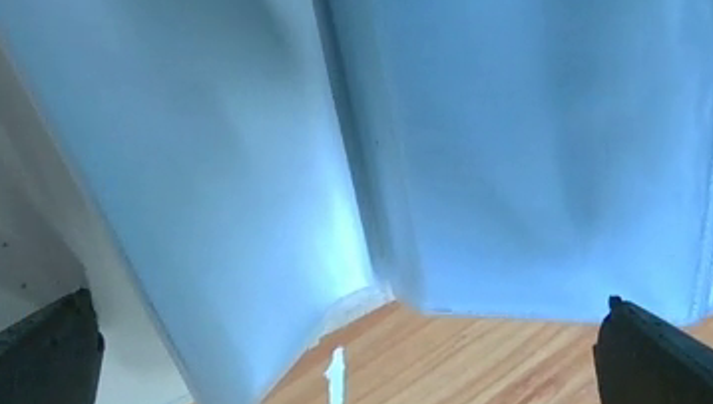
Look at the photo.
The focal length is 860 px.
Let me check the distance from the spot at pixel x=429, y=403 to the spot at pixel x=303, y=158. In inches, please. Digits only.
3.7

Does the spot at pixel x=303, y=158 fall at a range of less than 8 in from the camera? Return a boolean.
true

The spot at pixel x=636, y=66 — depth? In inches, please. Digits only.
5.1

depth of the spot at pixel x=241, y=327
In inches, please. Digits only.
6.4

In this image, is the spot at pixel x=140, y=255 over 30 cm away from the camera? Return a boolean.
false

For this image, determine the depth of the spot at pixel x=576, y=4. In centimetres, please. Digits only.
12.3

